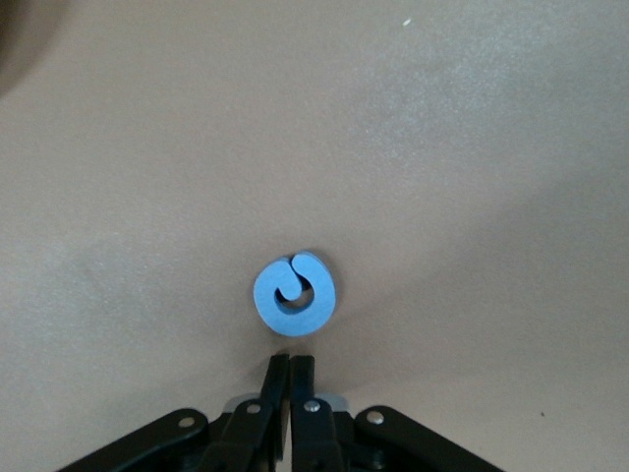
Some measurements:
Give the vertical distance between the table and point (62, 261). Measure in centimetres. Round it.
0 cm.

